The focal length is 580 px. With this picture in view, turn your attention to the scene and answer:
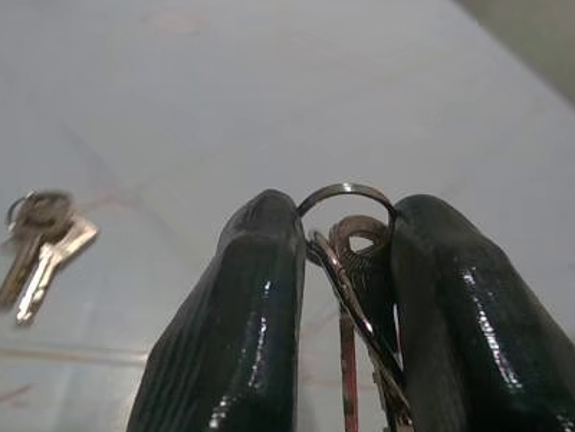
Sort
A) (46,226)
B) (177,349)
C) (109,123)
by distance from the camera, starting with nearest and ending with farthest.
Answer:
1. (177,349)
2. (46,226)
3. (109,123)

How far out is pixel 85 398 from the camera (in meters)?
0.167

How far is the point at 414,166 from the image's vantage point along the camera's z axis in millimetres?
334

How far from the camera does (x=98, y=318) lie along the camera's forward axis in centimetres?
19.1

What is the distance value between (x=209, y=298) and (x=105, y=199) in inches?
7.36

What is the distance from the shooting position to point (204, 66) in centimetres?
39.5

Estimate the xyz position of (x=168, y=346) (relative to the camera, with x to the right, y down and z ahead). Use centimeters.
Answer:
(-1.4, 1.5, 6.8)

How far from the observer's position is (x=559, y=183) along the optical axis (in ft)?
1.169

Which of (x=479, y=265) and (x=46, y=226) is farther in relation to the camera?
(x=46, y=226)

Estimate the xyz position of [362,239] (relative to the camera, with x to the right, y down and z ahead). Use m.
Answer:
(0.013, 0.004, 0.102)

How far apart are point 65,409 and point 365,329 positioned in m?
0.108

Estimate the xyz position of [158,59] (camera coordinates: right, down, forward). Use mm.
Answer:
(-89, -107, 389)

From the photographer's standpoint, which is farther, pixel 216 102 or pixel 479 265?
pixel 216 102

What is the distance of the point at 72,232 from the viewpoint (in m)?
0.220

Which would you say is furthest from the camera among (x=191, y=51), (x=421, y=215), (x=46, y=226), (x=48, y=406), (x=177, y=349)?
(x=191, y=51)

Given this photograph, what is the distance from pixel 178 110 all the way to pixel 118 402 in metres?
0.200

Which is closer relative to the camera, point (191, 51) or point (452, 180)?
point (452, 180)

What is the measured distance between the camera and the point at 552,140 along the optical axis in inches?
16.48

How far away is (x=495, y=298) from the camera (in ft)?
0.222

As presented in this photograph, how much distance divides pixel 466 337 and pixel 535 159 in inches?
13.82

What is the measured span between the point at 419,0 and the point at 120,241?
26.73 inches

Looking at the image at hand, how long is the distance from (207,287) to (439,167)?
0.948 ft

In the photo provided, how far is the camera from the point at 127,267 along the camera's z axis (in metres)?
0.213
